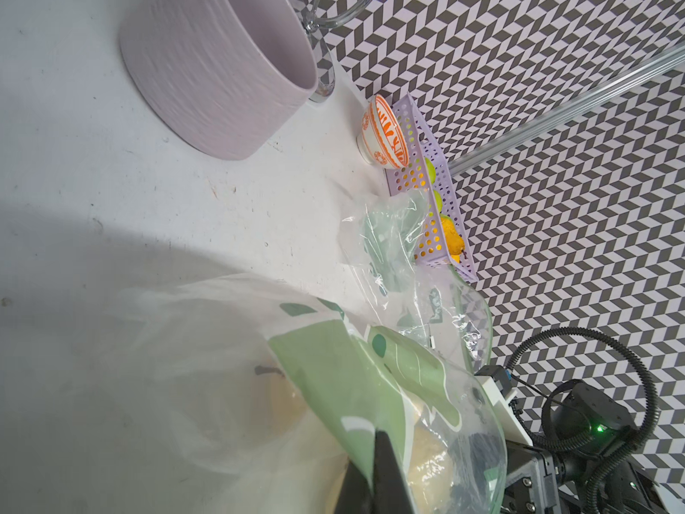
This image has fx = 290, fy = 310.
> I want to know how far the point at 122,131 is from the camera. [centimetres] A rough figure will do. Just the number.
18
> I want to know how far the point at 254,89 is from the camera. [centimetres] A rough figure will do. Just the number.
19
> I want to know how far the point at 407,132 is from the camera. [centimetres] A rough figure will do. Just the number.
54
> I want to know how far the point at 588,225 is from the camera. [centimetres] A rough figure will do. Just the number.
67
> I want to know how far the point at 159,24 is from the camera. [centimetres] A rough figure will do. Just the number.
18
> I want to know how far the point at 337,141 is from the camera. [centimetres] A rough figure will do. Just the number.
44
